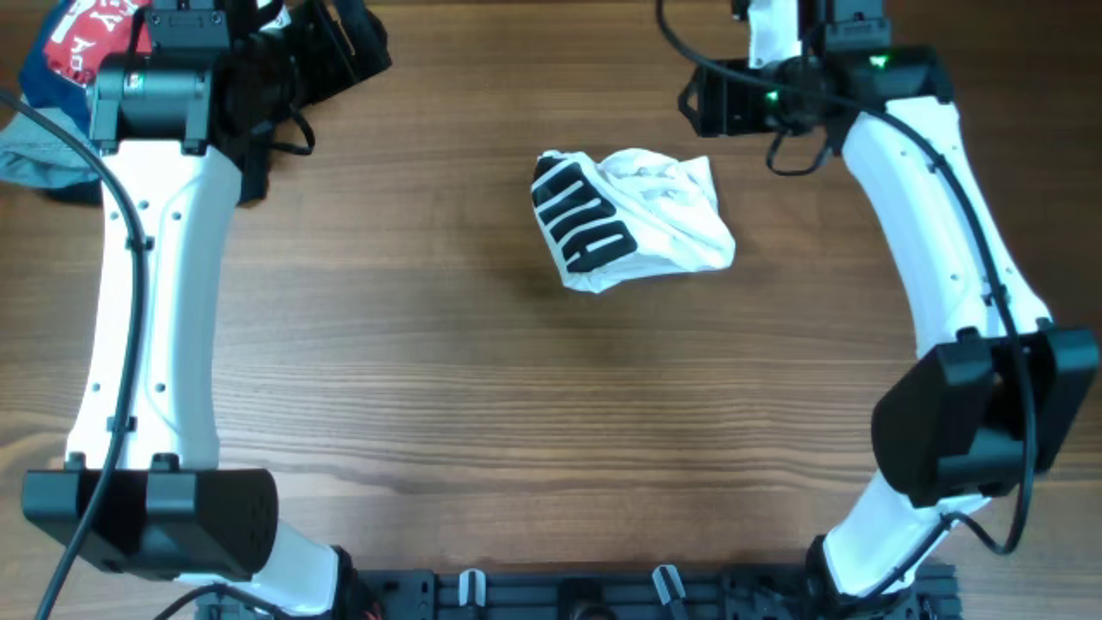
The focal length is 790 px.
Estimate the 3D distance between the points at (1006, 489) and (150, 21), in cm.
60.9
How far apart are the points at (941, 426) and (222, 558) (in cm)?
41.5
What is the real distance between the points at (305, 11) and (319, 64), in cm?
3.9
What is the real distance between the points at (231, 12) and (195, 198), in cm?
14.3
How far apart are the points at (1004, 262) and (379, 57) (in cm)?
45.9
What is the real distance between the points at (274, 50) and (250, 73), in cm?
8.3
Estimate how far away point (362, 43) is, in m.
0.608
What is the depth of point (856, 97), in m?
0.529
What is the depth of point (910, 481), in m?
0.490
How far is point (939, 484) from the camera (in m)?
0.483
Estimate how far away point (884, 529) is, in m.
0.584
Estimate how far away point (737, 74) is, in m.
0.696
